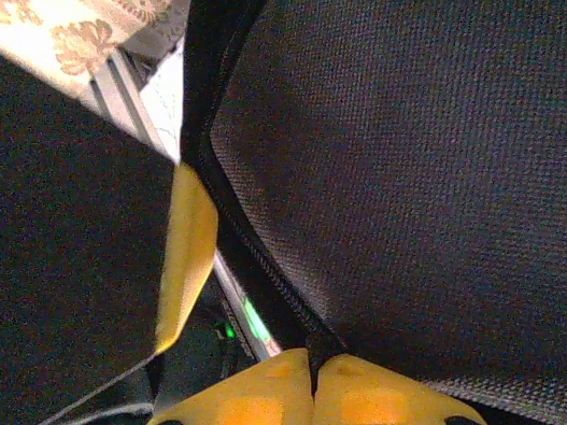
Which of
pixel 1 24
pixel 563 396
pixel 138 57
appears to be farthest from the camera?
pixel 138 57

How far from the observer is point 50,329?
6.4 centimetres

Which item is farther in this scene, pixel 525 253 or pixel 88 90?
pixel 88 90

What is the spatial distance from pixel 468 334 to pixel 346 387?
0.125 ft

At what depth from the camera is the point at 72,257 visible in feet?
0.21

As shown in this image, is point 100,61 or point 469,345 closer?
point 469,345

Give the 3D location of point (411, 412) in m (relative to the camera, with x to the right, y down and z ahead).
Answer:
(0.020, 0.032, 0.065)

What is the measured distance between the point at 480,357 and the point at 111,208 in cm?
8.2

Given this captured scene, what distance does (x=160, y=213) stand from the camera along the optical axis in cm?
7.6

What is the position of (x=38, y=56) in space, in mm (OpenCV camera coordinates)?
(-231, -147, 405)

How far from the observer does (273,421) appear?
0.07 metres

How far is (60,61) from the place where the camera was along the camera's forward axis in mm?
420

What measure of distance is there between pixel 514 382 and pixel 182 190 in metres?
0.08

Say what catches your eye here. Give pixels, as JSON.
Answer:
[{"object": "backpack", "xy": [444, 167]}]

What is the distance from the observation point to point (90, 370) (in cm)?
6.9

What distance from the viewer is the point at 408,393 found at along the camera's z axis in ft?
0.23

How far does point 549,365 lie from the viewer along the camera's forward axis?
83 mm

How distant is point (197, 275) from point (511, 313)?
2.67 inches
